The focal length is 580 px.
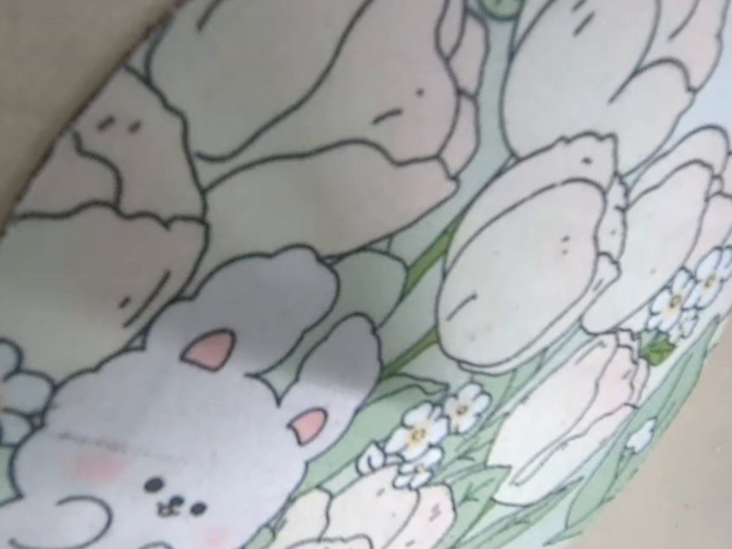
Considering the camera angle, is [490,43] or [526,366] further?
[526,366]

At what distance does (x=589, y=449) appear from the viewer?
165mm

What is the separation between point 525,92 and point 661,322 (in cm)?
8.2

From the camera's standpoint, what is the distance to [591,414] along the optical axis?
15.6 cm

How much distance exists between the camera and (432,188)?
96 millimetres

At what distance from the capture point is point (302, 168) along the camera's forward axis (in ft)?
0.270

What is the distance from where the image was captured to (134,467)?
89 mm

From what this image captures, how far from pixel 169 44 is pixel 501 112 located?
5.3 centimetres

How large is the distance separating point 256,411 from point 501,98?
6.2cm

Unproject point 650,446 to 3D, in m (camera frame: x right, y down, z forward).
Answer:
(0.083, 0.048, 0.183)

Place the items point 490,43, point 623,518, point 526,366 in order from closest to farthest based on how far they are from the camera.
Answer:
1. point 490,43
2. point 526,366
3. point 623,518

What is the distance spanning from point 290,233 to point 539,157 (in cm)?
4.7

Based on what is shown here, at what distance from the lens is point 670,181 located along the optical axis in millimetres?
127

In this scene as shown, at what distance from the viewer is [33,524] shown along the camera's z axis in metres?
0.084

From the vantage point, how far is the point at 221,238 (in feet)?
0.263

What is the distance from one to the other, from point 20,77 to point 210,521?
7.8cm

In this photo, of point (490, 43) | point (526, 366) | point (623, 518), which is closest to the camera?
point (490, 43)

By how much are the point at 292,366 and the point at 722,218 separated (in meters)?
0.107

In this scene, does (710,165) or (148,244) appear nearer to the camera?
(148,244)

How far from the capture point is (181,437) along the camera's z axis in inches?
3.60

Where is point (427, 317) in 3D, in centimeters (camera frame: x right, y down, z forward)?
(1.0, 0.8, 10.9)

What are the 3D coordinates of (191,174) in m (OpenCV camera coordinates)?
(-0.023, -0.012, 0.074)
